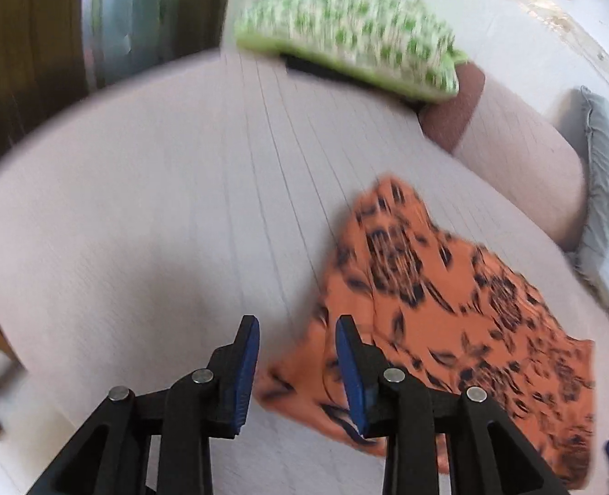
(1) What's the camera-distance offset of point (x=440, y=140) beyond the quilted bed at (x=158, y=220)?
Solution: Approx. 29 cm
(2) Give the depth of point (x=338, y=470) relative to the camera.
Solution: Approx. 17 cm
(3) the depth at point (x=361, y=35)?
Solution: Approx. 39 cm
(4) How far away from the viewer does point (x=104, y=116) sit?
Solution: Approx. 35 cm
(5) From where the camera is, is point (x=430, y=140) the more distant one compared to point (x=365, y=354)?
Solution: Yes
